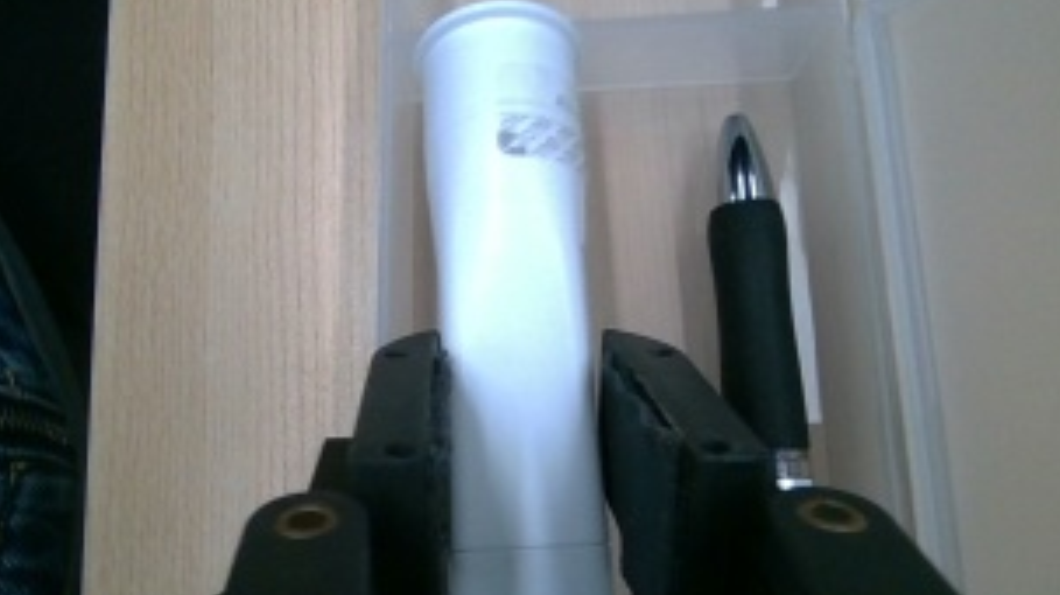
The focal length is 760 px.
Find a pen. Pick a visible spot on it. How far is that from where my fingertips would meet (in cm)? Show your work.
Where the fingertips would meet: pixel (516, 397), depth ≈ 11.2 cm
Pen: pixel (750, 232), depth ≈ 11.6 cm
Ahead = object depth - fingertip depth = 11.6 - 11.2 = 0.4 cm
Right of the fingertips ≈ 3.6 cm
Down from the fingertips ≈ -2.5 cm
Distance = √(ahead² + right² + down²) = √(0.4² + 3.6² + (-2.5)²) = 4.4 cm
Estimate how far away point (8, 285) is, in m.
0.196
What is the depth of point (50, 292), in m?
0.206
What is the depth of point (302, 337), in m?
0.130
